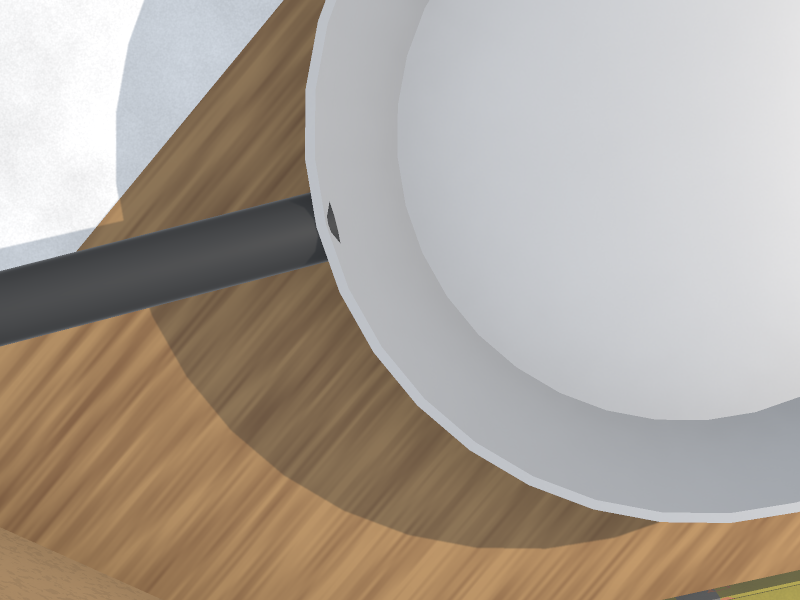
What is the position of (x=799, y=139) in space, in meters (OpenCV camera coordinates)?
(0.128, -0.052, 0.629)

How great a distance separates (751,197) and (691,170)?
0.02 meters

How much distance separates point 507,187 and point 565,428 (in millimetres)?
80

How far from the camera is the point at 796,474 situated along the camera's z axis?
0.60m

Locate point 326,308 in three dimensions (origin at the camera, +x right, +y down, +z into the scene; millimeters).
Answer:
(-24, 3, 639)

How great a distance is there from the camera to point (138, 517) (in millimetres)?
643

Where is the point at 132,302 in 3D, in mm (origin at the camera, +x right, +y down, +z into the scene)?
(-80, 1, 588)

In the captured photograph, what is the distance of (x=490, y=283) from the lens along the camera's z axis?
2.077 ft

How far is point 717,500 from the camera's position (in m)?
0.60

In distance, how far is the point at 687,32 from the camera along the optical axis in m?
0.63

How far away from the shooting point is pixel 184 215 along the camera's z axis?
0.64m

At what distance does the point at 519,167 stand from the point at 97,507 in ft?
0.58

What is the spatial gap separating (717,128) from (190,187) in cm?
17.2

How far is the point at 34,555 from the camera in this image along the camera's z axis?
0.63 meters

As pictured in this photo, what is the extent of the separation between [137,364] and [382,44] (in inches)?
5.19

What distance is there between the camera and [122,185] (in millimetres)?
639

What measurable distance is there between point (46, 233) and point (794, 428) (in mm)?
250

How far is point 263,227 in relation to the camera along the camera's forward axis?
0.59m
